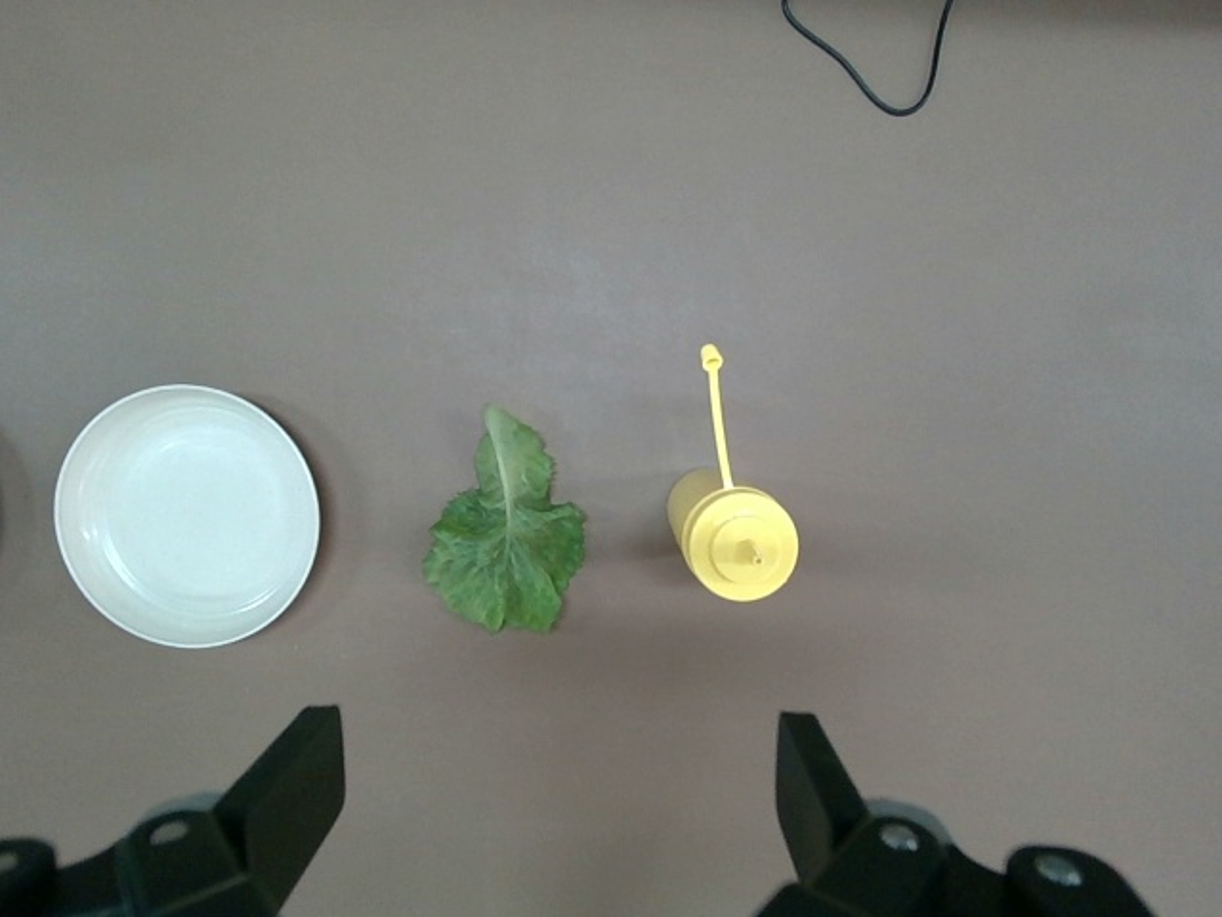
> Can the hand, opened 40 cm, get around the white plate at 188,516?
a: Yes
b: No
a
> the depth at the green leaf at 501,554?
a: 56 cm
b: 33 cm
a
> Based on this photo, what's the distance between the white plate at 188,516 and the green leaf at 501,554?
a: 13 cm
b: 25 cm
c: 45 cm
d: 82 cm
b
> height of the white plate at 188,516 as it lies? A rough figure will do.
2 cm
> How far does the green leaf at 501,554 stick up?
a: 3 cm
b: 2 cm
b
